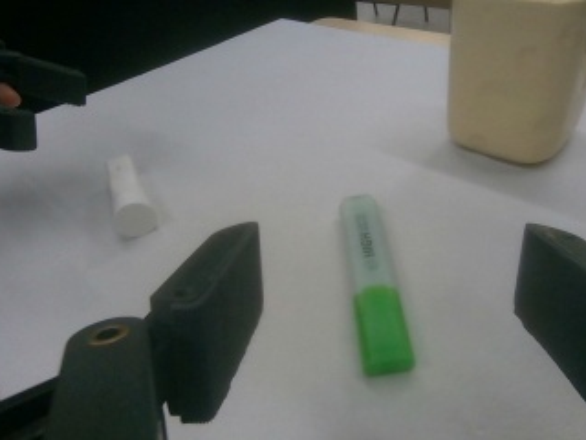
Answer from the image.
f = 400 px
**What width must the gripper clear to close on the green marker at [383, 338]?**
Close to 0.8 inches.

**Estimate depth: the green marker at [383, 338].**
It's about 7.2 inches away.

